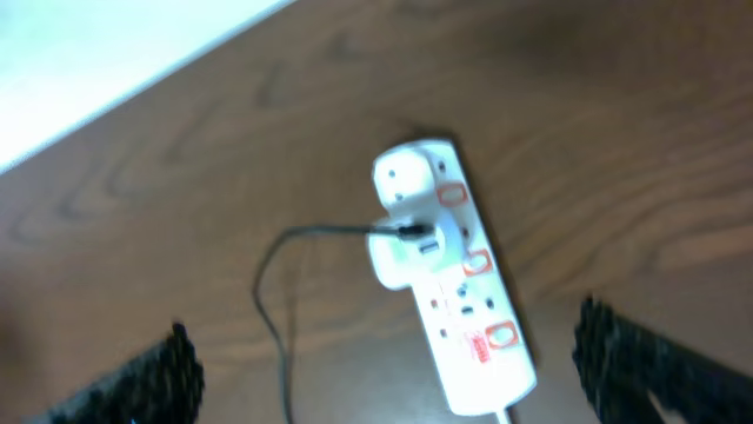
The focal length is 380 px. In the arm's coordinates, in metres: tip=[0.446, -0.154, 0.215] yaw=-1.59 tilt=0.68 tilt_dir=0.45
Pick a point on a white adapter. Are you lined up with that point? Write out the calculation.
White adapter: pixel (442, 264)
Going straight down, the gripper lands at: (467, 301)
Gap right in the picture ~ -0.012 m
Gap up in the picture ~ 0.026 m
Picture right, in the arm's axes = (cos(yaw), sin(yaw)) = (cos(-1.59), sin(-1.59)) = (-0.019, -1.000)
Picture up, in the arm's axes = (-sin(yaw), cos(yaw)) = (1.000, -0.019)
Move = gap right * picture right + gap up * picture up = -0.012 * (-0.019, -1.000) + 0.026 * (1.000, -0.019) = (0.026, 0.012) m
Goal = tip + move = (0.446, -0.154) + (0.026, 0.012) = (0.472, -0.142) m
Length of the move = sqrt(0.026**2 + 0.012**2) = 0.029 m
Lined up (within 0.02 m)? 0.029 >= 0.02, so no
